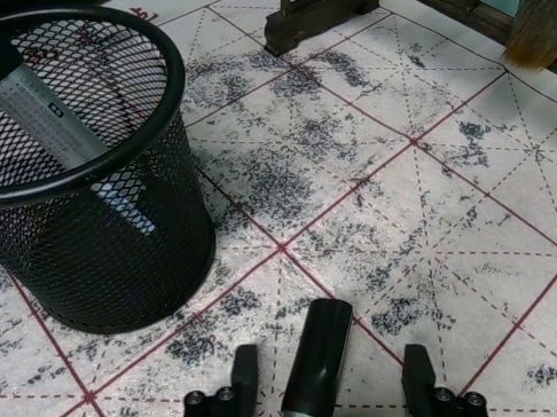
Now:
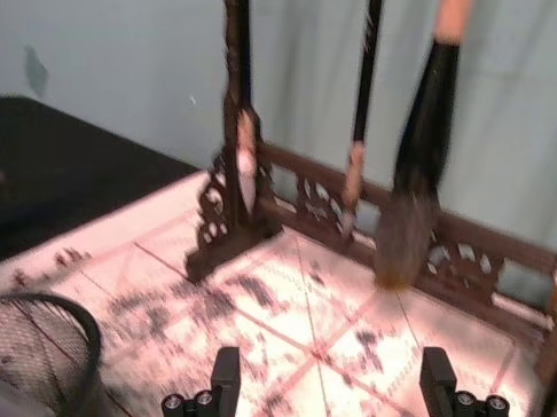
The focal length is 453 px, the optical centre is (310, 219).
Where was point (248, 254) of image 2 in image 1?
[337, 31]
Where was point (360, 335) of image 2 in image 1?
[463, 124]
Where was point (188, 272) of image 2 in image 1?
[269, 40]
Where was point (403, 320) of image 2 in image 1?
[517, 115]
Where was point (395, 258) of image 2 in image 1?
[549, 13]
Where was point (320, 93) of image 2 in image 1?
out of view
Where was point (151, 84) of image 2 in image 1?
out of view
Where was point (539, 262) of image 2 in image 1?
out of view
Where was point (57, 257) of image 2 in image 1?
hidden
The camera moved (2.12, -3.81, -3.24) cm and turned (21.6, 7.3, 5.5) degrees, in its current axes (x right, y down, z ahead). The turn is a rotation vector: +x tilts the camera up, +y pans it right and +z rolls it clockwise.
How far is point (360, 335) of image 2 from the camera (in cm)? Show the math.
Match in image 1: (463, 124)
Lens distortion: small
With the camera's turn undone = (463, 124) rotated by (-21.6, -7.3, -5.5) degrees = (398, 286)
Shift in y = 286 - 335 = -49 px
Pixels from centre = 286 - 219 = 67 px
Depth = (focal length × move down - pixels from centre × move ahead) / shift = (453 × (-3.81) - 67 × (-3.24)) / (-49) = (-1725.93 - (-217.08)) / (-49) = -1508.85 / (-49) = 30.8 cm
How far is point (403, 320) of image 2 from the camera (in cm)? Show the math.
Match in image 1: (517, 115)
Lens distortion: small
With the camera's turn undone = (517, 115) rotated by (-21.6, -7.3, -5.5) degrees = (445, 273)
Shift in y = 273 - 320 = -47 px
Pixels from centre = 273 - 219 = 54 px
Depth = (focal length × move down - pixels from centre × move ahead) / shift = (453 × (-3.81) - 54 × (-3.24)) / (-47) = (-1725.93 - (-174.96)) / (-47) = -1550.97 / (-47) = 33.0 cm
